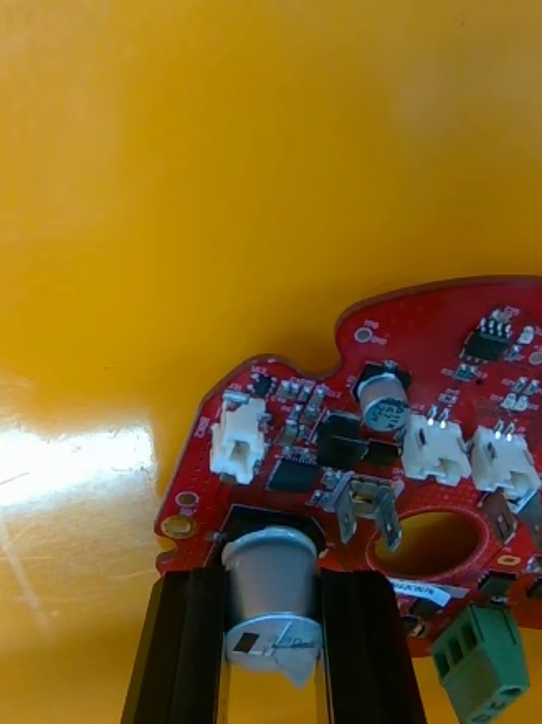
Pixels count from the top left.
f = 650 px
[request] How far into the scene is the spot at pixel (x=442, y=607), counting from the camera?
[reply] 4.9 inches
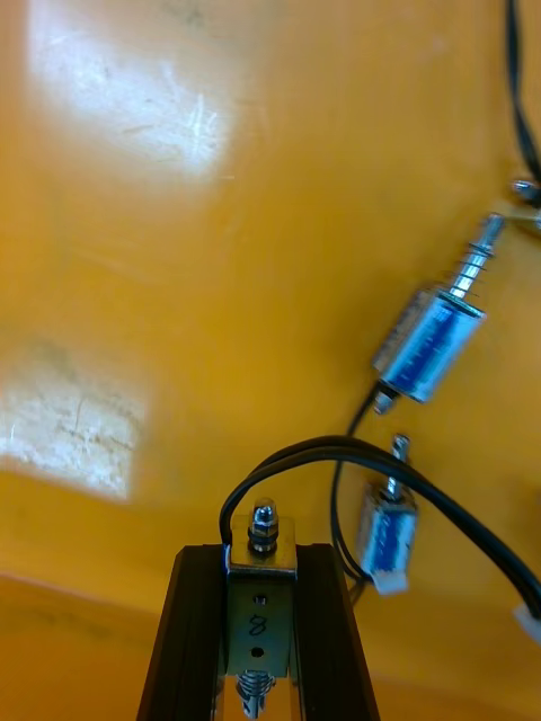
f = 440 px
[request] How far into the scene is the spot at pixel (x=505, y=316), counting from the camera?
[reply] 5.1 inches
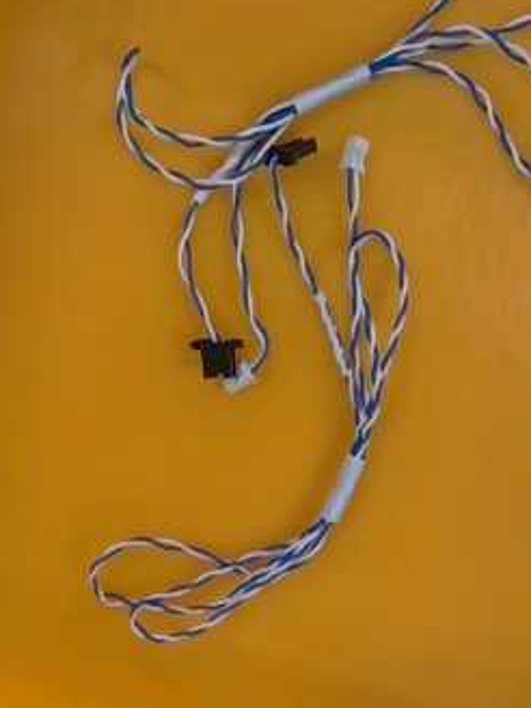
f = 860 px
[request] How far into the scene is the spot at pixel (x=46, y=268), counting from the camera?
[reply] 8.9 inches
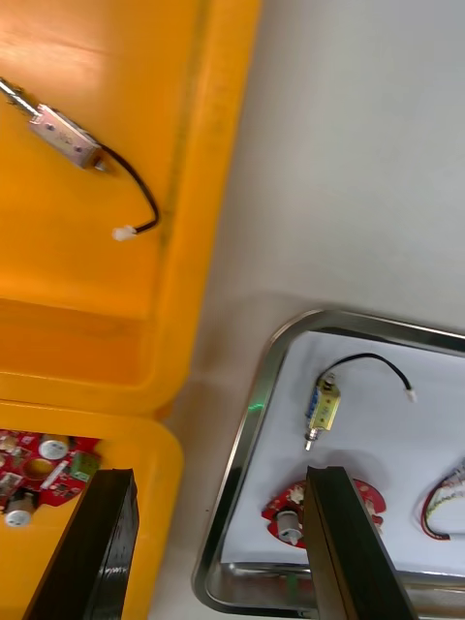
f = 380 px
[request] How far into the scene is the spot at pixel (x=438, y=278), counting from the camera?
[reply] 9.6 inches
